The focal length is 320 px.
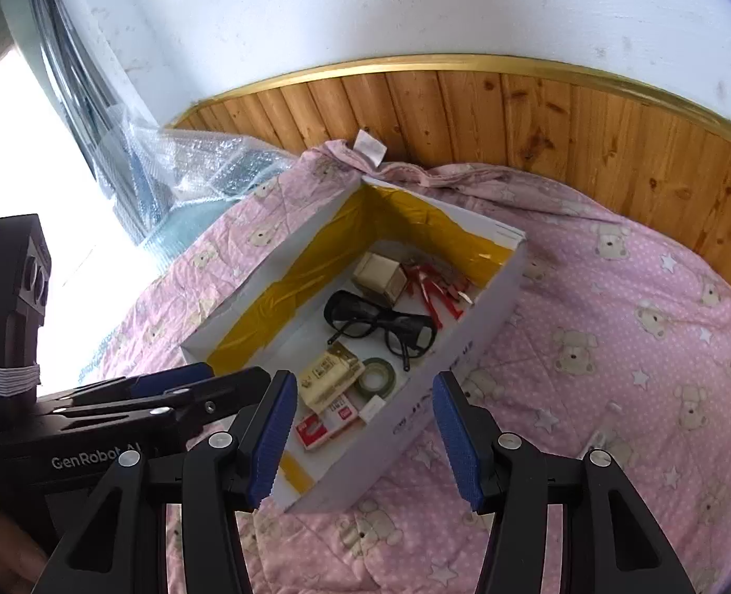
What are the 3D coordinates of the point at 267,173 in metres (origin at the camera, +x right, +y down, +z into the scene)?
(-0.216, -0.273, 0.655)

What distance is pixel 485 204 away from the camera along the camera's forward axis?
1.438ft

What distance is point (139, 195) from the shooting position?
2.839 feet

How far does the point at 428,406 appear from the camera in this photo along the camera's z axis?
0.28 metres

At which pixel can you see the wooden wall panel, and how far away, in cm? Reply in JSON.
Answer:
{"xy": [575, 121], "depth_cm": 28.9}

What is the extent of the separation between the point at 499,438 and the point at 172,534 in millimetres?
461

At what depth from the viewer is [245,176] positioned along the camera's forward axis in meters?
0.70

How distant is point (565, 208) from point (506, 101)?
16.2 centimetres

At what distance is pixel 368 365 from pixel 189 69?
0.94 meters

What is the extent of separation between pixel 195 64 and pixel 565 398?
106.4 cm

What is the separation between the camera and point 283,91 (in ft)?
1.83

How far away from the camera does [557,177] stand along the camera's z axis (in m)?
0.37

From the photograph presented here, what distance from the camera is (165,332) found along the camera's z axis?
524 millimetres

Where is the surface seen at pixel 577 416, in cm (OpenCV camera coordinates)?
(21.8, 12.3, 26.2)

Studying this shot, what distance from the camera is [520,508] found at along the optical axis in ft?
0.17

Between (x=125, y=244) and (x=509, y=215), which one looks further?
(x=125, y=244)

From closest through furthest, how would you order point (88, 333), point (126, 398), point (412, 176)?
point (126, 398)
point (412, 176)
point (88, 333)

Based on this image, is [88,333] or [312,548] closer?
[312,548]
